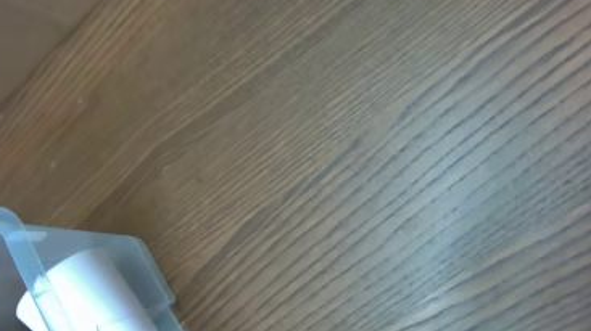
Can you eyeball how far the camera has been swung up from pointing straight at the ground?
25 deg
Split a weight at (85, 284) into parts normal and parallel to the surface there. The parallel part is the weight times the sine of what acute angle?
75 deg
